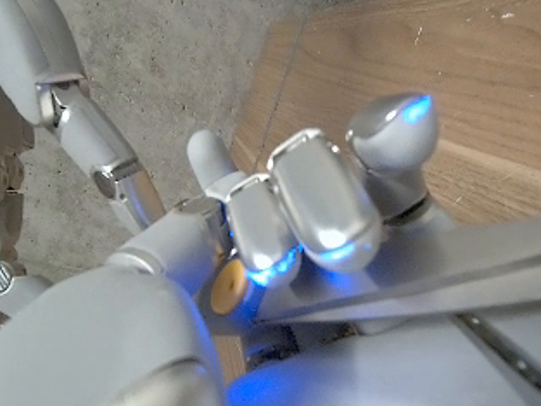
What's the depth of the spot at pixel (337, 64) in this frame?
17.2 inches
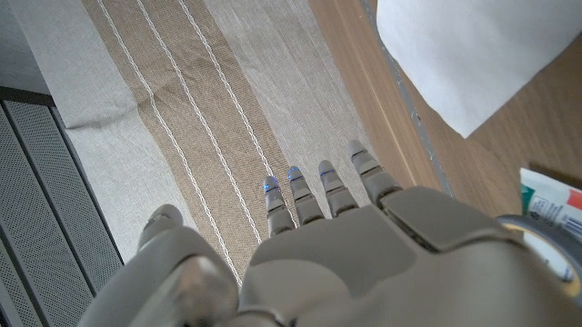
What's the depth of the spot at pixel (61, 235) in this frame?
44.2 inches
